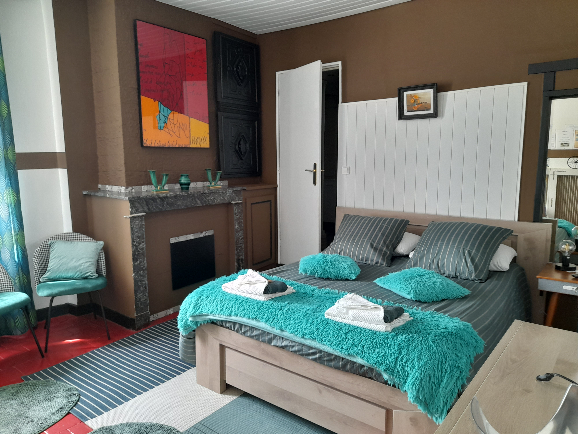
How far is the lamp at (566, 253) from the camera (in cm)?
291.1
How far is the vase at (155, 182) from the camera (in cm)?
356.9
